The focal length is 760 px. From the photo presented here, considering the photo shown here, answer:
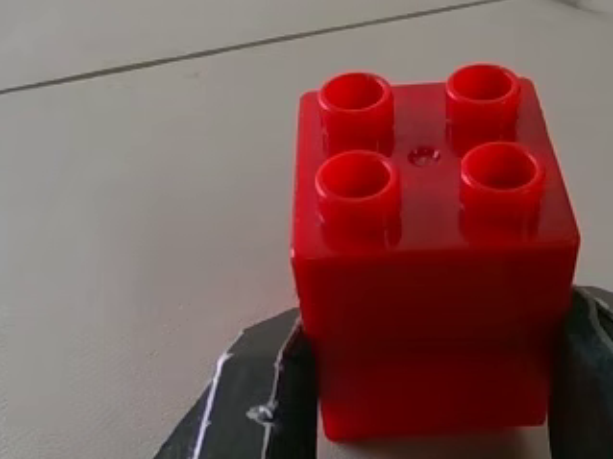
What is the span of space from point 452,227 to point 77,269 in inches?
2.79

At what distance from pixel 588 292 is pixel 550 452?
25mm

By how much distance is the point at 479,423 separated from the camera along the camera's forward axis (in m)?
0.096

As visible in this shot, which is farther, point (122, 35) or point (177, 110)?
point (122, 35)

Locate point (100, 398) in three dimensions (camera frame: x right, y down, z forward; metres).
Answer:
(-0.028, 0.024, 0.107)

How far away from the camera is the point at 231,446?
66mm

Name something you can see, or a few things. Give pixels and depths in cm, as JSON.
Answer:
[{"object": "red cube", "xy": [431, 252], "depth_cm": 7.7}]

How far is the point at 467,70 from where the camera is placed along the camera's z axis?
0.093 m

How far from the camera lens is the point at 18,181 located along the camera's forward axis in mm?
143

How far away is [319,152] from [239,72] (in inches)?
3.21

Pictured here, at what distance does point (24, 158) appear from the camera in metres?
0.148

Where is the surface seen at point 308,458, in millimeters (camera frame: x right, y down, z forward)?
(0, 25, 82)

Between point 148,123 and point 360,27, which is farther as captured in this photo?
point 360,27

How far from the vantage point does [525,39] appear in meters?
0.175

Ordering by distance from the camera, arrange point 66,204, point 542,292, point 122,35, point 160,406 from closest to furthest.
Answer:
point 542,292, point 160,406, point 66,204, point 122,35

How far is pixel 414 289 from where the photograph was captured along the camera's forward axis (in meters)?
0.080

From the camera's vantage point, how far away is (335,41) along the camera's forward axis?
175 millimetres
